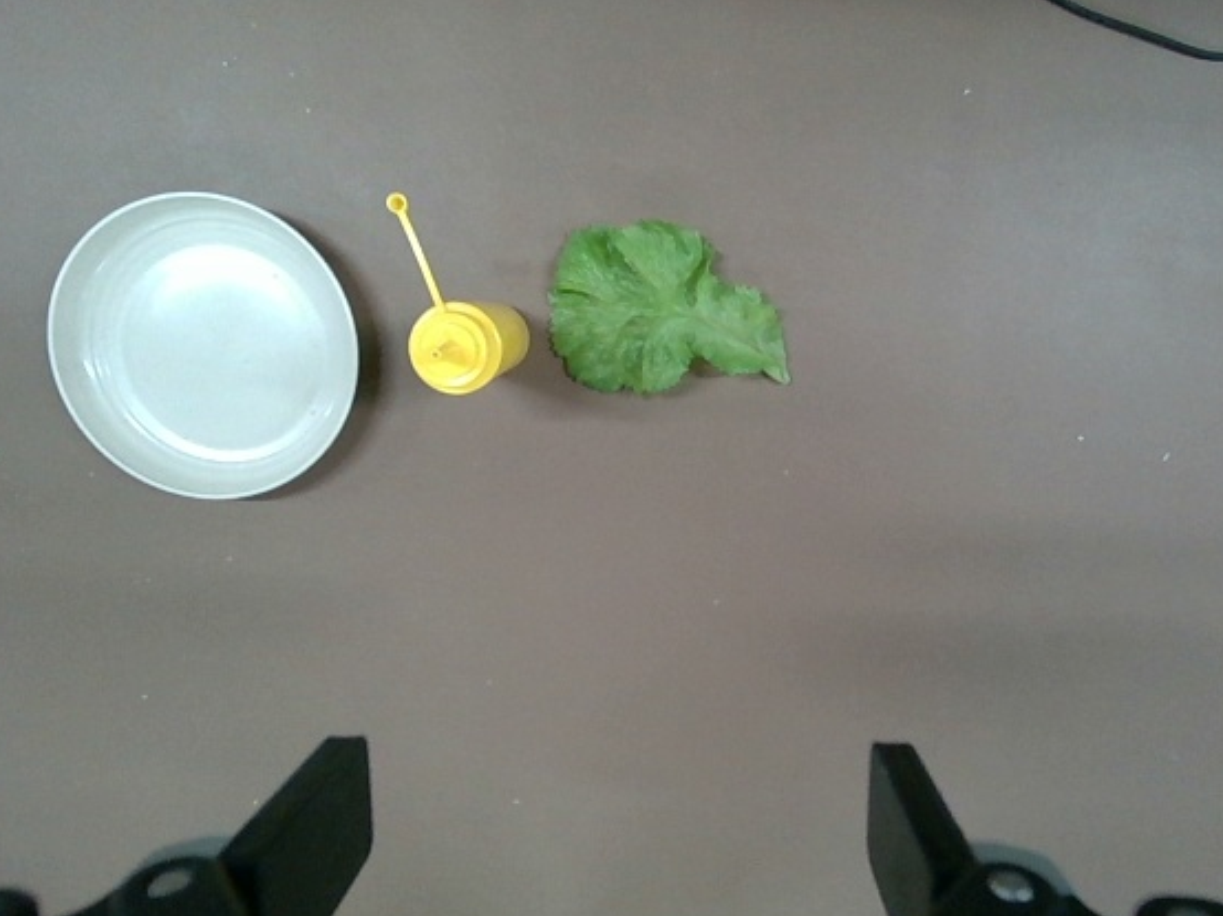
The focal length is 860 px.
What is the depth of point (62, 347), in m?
0.548
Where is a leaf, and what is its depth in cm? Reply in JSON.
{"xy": [654, 310], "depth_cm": 56.9}
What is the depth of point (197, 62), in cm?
54.5
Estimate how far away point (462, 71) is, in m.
0.551
